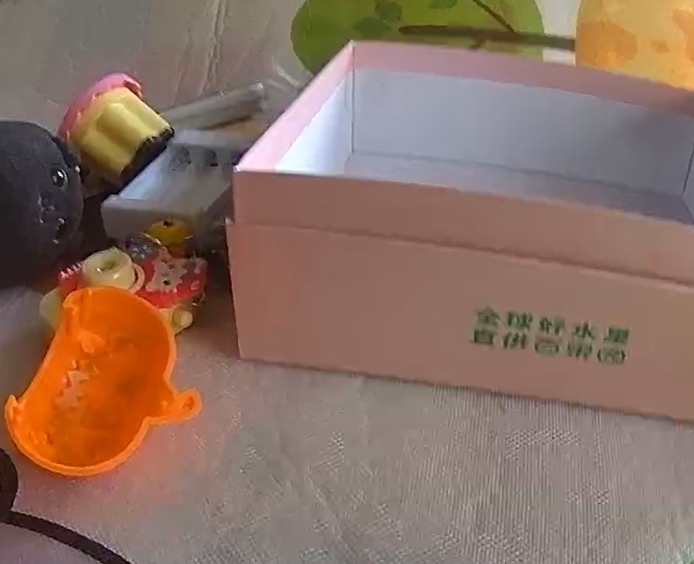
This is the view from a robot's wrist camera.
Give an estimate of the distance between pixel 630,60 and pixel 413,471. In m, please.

0.341m

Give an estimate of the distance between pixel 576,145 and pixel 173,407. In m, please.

0.267m

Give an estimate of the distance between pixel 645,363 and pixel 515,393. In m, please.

0.043m

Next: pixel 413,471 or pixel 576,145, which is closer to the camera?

pixel 413,471

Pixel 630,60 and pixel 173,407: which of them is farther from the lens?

pixel 630,60

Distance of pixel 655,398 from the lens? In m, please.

0.205m

